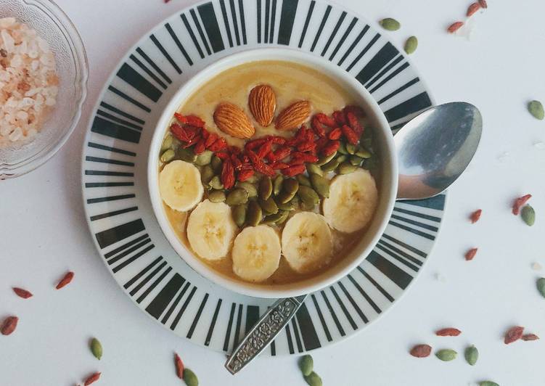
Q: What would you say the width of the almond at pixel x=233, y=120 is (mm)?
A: 15 mm.
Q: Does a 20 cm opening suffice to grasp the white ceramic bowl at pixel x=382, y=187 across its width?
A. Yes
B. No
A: A.
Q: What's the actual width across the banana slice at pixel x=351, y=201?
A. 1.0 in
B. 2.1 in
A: A.
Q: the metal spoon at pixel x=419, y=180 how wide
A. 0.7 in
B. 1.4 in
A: B.
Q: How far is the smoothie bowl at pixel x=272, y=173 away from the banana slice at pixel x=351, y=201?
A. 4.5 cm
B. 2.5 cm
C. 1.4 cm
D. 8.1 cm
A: A.
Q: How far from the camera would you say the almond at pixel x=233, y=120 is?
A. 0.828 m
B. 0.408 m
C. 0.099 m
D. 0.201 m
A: B.
